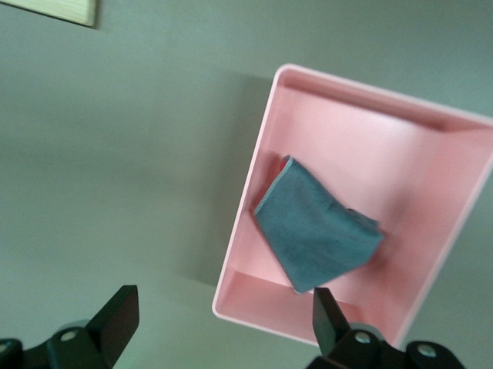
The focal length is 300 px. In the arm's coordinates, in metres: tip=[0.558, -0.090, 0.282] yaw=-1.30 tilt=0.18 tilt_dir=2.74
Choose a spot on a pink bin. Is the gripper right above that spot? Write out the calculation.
Pink bin: at (406, 161)
Where the gripper would land: (260, 177)
Gap right in the image ≈ 0.202 m
Gap up in the image ≈ 0.027 m
Image right, in the arm's axes = (cos(yaw), sin(yaw)) = (cos(-1.30), sin(-1.30)) = (0.267, -0.964)
Image up, in the arm's axes = (-sin(yaw), cos(yaw)) = (0.964, 0.267)
Move = gap right × image right + gap up × image up = 0.202 × (0.267, -0.964) + 0.027 × (0.964, 0.267) = (0.080, -0.188) m
Target = tip + move = (0.558, -0.090) + (0.080, -0.188) = (0.638, -0.278) m
Distance to move = √(0.080² + (-0.188)²) = 0.204 m
Lined up (within 0.02 m)? 0.204 ≥ 0.02, so no
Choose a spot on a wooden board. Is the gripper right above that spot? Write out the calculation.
Wooden board: at (79, 11)
Where the gripper would land: (260, 177)
Gap right in the image ≈ -0.238 m
Gap up in the image ≈ 0.227 m
Image right, in the arm's axes = (cos(yaw), sin(yaw)) = (cos(-1.30), sin(-1.30)) = (0.267, -0.964)
Image up, in the arm's axes = (-sin(yaw), cos(yaw)) = (0.964, 0.267)
Move = gap right × image right + gap up × image up = -0.238 × (0.267, -0.964) + 0.227 × (0.964, 0.267) = (0.155, 0.290) m
Target = tip + move = (0.558, -0.090) + (0.155, 0.290) = (0.713, 0.200) m
Distance to move = √(0.155² + 0.290²) = 0.329 m
Lined up (within 0.02 m)? 0.329 ≥ 0.02, so no
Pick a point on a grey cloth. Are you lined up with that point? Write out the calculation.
Grey cloth: at (319, 238)
Where the gripper would land: (260, 177)
Gap right in the image ≈ 0.087 m
Gap up in the image ≈ -0.084 m
Image right, in the arm's axes = (cos(yaw), sin(yaw)) = (cos(-1.30), sin(-1.30)) = (0.267, -0.964)
Image up, in the arm's axes = (-sin(yaw), cos(yaw)) = (0.964, 0.267)
Move = gap right × image right + gap up × image up = 0.087 × (0.267, -0.964) + (-0.084) × (0.964, 0.267) = (-0.058, -0.106) m
Target = tip + move = (0.558, -0.090) + (-0.058, -0.106) = (0.500, -0.196) m
Distance to move = √((-0.058)² + (-0.106)²) = 0.121 m
Lined up (within 0.02 m)? 0.121 ≥ 0.02, so no
